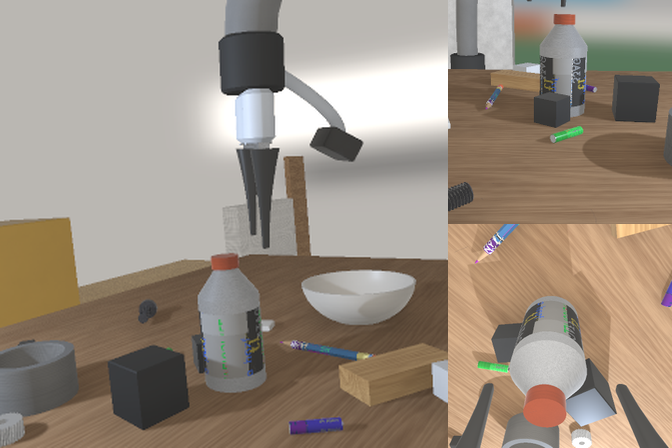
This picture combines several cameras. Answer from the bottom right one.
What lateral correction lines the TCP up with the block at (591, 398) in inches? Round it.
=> 2 inches to the right
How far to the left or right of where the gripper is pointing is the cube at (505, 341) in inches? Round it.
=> 2 inches to the left
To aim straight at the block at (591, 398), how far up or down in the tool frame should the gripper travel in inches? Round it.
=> 4 inches down
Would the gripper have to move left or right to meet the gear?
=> right
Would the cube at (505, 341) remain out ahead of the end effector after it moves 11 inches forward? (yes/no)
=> no
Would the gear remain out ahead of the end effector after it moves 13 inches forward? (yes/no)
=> no
